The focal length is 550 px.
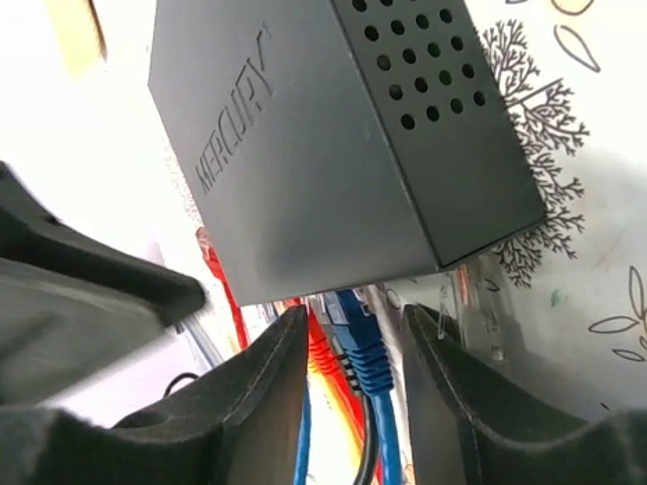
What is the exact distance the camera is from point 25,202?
23.1 cm

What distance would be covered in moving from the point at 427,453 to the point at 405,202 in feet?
0.15

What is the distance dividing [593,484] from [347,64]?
0.07 metres

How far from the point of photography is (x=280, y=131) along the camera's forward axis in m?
0.12

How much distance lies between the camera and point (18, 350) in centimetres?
18.6

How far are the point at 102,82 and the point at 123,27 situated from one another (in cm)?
19.6

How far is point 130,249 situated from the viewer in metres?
0.67

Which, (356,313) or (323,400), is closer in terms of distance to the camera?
(356,313)

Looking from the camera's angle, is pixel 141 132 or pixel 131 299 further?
pixel 141 132

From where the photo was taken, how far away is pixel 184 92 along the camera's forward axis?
0.18 meters

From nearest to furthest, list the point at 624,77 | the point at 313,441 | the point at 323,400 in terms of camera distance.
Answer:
the point at 624,77 → the point at 323,400 → the point at 313,441

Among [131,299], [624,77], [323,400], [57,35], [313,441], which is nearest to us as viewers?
[624,77]

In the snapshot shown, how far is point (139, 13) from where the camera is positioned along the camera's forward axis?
0.30m

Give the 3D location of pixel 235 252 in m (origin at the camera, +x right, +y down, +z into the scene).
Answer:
(-0.031, 0.003, 0.195)

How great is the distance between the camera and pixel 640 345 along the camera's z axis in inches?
3.34

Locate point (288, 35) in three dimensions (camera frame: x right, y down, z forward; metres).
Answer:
(-0.006, -0.038, 0.101)

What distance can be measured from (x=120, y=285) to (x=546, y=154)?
0.540 feet

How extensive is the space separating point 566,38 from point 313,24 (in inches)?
1.59

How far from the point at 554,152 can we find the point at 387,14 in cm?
3.5

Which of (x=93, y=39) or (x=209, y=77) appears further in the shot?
(x=93, y=39)

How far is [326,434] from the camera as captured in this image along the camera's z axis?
0.931ft

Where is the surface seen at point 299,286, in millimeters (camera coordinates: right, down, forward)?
(-6, 12, 150)

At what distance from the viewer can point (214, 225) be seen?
0.678ft
